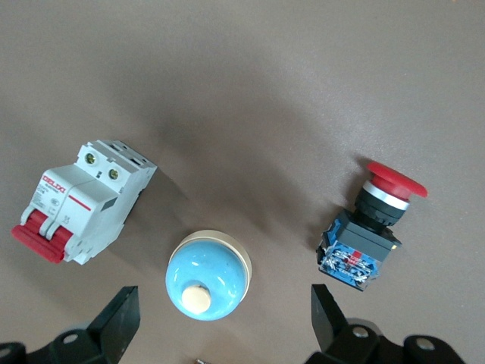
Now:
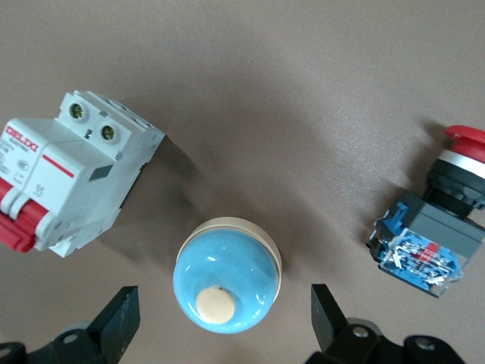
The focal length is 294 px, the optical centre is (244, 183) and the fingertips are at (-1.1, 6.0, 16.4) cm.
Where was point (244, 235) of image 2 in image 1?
[219, 245]
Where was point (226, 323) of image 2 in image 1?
[205, 312]
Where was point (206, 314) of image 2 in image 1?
[190, 306]
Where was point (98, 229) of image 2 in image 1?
[107, 241]
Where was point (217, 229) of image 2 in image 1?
[199, 240]
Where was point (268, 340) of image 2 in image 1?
[243, 326]
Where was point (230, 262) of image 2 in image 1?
[208, 267]
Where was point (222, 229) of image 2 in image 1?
[203, 240]
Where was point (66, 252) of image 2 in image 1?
[84, 261]
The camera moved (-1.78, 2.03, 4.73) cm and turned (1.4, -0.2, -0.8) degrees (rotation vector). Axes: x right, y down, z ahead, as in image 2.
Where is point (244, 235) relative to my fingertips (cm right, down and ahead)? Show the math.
Same point in image 1: (219, 245)
Lens distortion: small
Corrected for the turn = (219, 245) rotated by (-1.4, 0.2, 0.8) degrees = (219, 252)
Disparity in x = 219 − 244 = -25 px
Pixels from centre = 219 − 244 = -25 px
Depth = (focal length × move right − pixels from centre × move ahead) ÷ disparity = (294 × (-1.78) − (-25) × 4.73) ÷ (-25) = (-523.32 − (-118.25)) ÷ (-25) = -405.07 ÷ (-25) = 16.2 cm
Right of the camera = (x − centre x) × depth ÷ focal length = (244 − 244) × 16.2 ÷ 294 = 0.0 cm
Down from the camera = (y − centre y) × depth ÷ focal length = (235 − 183) × 16.2 ÷ 294 = 2.9 cm
Offset = (right, down, depth) − fingertips = (0.0, 2.9, 16.2) − (-1.1, 6.0, 16.4) = (1.1, -3.1, -0.2) cm
Between the fingers? no
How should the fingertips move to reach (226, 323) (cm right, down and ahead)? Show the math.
Same point in image 1: (205, 312)
Lens distortion: small
Corrected for the turn = (205, 312) rotated by (-1.4, 0.2, 0.8) degrees = (204, 320)
Disparity in x = 204 − 226 = -22 px
Pixels from centre = 204 − 244 = -40 px
Depth = (focal length × move right − pixels from centre × move ahead) ÷ disparity = (294 × (-1.78) − (-40) × 4.73) ÷ (-22) = (-523.32 − (-189.2)) ÷ (-22) = -334.12 ÷ (-22) = 15.2 cm
Right of the camera = (x − centre x) × depth ÷ focal length = (226 − 244) × 15.2 ÷ 294 = -0.9 cm
Down from the camera = (y − centre y) × depth ÷ focal length = (323 − 183) × 15.2 ÷ 294 = 7.2 cm
Offset = (right, down, depth) − fingertips = (-0.9, 7.2, 15.2) − (-1.1, 6.0, 16.4) = (0.2, 1.2, -1.2) cm
Between the fingers? maybe
